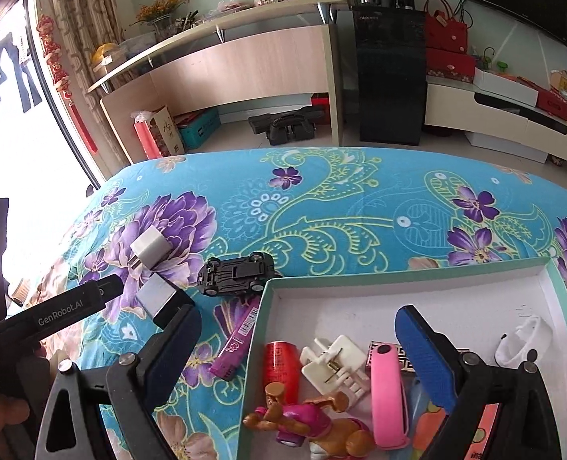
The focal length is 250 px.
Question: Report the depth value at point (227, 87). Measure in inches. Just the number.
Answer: 50.2

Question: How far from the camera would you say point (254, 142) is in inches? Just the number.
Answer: 53.0

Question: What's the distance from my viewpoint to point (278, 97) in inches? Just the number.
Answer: 56.7

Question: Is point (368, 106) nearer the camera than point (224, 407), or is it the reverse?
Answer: point (224, 407)

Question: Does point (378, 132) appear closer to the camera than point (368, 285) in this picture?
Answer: No.

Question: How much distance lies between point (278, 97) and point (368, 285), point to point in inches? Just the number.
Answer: 61.2

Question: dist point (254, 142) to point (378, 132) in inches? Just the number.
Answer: 27.1

